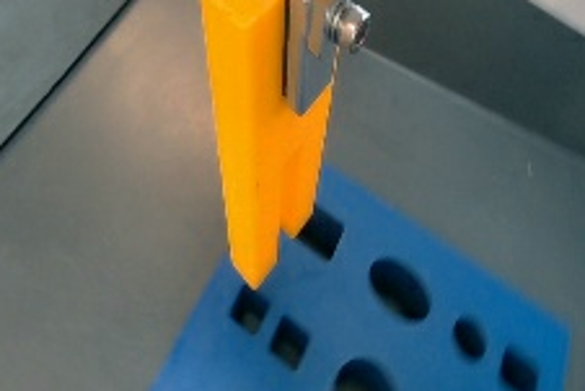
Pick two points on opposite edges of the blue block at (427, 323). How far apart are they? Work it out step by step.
Real size ≈ 25.8 cm
Endpoints: (190, 323), (557, 323)
Size in the image = 557 - 190 = 367 px
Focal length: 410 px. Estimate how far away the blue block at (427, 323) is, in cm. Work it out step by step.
Distance = focal length × real size / size in the image = 410 × 25.8 / 367 = 28.8 cm
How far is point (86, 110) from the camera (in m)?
0.428
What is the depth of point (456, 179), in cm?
38.9
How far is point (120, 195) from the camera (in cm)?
38.4
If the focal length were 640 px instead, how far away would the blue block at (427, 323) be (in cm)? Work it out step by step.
Distance = focal length × real size / size in the image = 640 × 25.8 / 367 = 45.0 cm
